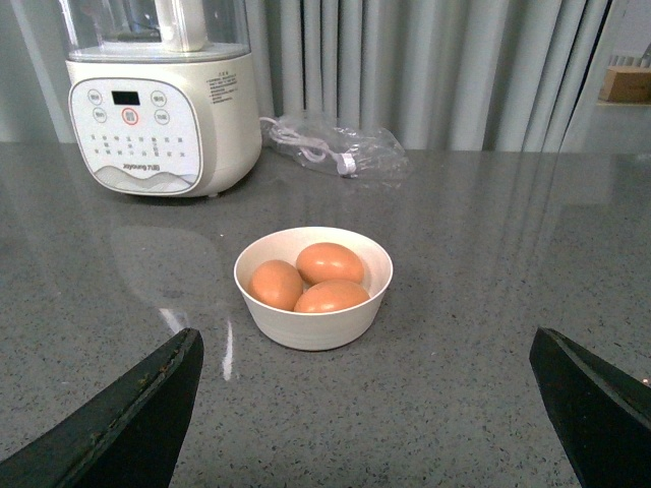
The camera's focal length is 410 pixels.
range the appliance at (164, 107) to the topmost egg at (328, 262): 26 cm
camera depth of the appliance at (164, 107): 43 cm
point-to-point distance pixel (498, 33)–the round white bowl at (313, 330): 59 cm
